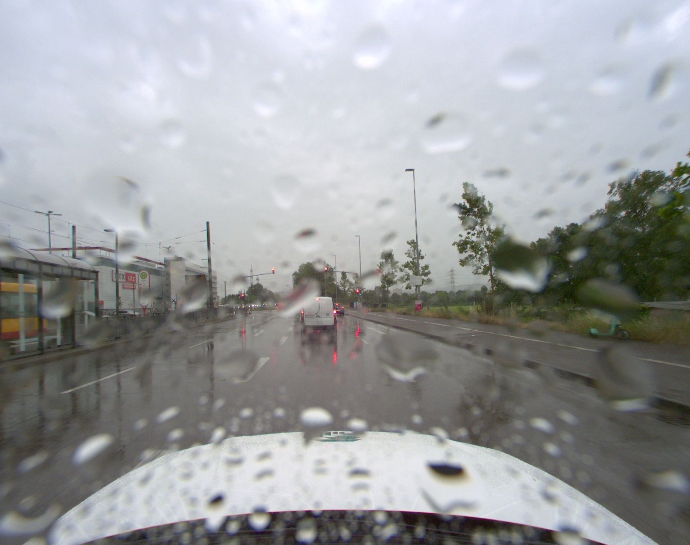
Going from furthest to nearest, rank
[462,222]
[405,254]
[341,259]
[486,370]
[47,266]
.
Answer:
[341,259] → [405,254] → [462,222] → [47,266] → [486,370]

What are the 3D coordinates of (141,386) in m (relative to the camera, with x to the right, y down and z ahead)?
(-10.09, 5.56, 16.00)

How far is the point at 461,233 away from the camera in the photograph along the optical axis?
20.3 metres

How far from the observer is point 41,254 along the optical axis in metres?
10.0

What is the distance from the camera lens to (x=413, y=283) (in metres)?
28.9

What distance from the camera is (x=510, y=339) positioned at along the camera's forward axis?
11.5 m

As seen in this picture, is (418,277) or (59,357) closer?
(59,357)

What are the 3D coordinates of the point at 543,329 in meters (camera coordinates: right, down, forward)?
(7.71, 2.24, 13.72)

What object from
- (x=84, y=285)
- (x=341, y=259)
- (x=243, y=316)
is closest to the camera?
(x=84, y=285)

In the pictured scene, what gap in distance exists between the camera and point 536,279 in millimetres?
52325

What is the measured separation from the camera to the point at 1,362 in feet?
26.4

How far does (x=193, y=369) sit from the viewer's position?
7.57 meters

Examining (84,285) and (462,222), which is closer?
(84,285)

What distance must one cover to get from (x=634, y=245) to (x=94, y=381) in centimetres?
4839

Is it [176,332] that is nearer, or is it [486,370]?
[486,370]

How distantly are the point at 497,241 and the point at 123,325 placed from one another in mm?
19183

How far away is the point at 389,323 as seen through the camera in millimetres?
21382

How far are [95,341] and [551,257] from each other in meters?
52.3

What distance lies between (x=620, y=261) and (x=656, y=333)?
37.1 metres

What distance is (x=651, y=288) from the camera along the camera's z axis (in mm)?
37738

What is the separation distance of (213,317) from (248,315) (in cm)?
1456

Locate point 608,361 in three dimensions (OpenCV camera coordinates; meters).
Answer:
(5.43, 1.86, 7.32)

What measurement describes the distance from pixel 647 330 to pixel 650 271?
124 feet
